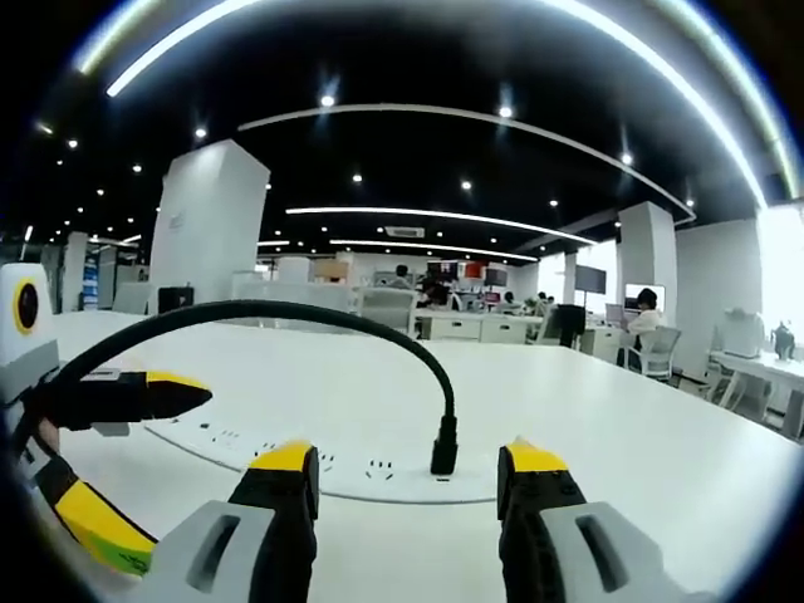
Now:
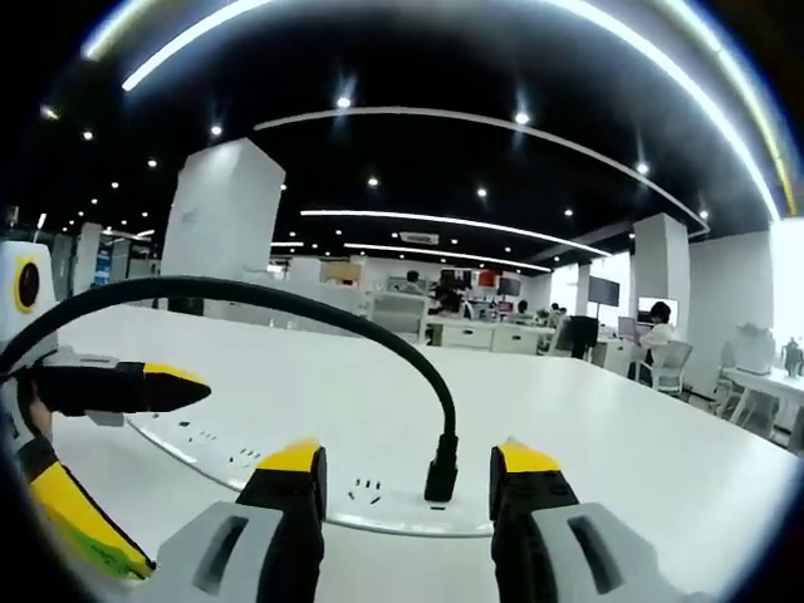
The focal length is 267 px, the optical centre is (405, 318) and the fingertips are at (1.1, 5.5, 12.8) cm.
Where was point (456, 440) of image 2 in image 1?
[455, 420]
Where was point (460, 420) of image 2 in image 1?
[457, 405]
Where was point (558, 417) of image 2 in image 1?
[549, 402]
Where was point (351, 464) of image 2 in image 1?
[362, 448]
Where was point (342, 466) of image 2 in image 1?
[355, 451]
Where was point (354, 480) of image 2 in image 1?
[369, 461]
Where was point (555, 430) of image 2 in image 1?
[547, 414]
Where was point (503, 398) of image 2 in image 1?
[496, 386]
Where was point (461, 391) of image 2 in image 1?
[456, 380]
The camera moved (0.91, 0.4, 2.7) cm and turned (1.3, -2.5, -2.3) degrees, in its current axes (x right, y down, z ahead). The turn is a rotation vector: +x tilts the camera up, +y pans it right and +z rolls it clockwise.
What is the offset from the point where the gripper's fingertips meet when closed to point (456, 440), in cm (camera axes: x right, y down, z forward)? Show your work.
Same point in image 1: (455, 420)
Lens distortion: too large to triangulate
Depth ≈ 13.1 cm
Right of the camera ≈ 2.8 cm
Down from the camera ≈ 6.6 cm
From the fingertips = (right, down, depth) - fingertips = (2.8, 6.6, 13.1) - (1.1, 5.5, 12.8) = (1.7, 1.1, 0.3) cm
Between the fingers? maybe
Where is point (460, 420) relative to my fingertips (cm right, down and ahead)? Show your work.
Same point in image 1: (457, 405)
Lens distortion: small
With the camera's turn undone = (457, 405) rotated by (-1.3, 2.5, 2.3) degrees = (466, 415)
Parallax in x = 466 - 460 = 6 px, too small to triangulate
Depth ≈ 26.7 cm
Right of the camera ≈ 5.9 cm
Down from the camera ≈ 10.9 cm
From the fingertips = (right, down, depth) - fingertips = (5.9, 10.9, 26.7) - (1.1, 5.5, 12.8) = (4.8, 5.4, 13.9) cm
Between the fingers? no
